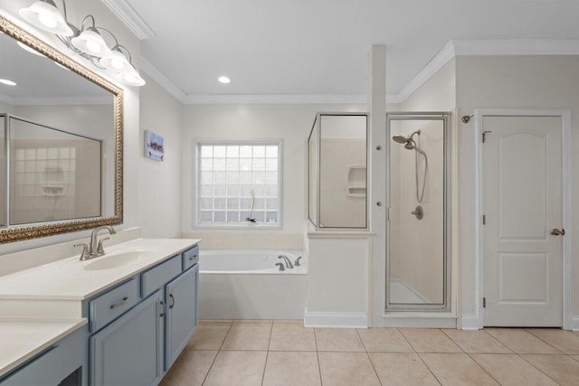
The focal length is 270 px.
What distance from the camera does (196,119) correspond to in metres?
3.89

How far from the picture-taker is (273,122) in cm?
388

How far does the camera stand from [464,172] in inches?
101

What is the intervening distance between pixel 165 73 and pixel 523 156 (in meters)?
3.83

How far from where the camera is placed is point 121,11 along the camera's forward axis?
2053mm

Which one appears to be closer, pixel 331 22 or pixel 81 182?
pixel 81 182

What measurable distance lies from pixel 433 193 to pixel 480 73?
1212 mm

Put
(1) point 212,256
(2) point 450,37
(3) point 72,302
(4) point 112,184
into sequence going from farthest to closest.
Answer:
(1) point 212,256
(2) point 450,37
(4) point 112,184
(3) point 72,302

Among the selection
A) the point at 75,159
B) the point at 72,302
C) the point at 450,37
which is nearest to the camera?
the point at 72,302

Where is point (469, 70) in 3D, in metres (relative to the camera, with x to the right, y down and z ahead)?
(1.71, -1.16, 2.57)

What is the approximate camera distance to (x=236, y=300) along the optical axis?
2754 mm

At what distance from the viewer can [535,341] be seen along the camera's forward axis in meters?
2.34

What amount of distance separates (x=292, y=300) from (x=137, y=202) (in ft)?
5.84

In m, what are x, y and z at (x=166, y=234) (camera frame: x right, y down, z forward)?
(-1.54, 0.52, 3.42)

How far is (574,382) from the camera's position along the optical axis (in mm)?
1838

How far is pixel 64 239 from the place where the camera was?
1.67 meters

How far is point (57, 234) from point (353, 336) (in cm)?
235

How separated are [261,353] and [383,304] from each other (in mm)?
1214

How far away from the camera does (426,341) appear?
7.73 ft

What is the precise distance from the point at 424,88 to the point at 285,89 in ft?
5.61

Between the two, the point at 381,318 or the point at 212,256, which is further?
the point at 212,256

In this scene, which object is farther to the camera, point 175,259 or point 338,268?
point 338,268

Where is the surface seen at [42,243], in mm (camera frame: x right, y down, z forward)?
(-1389, 284, 1522)
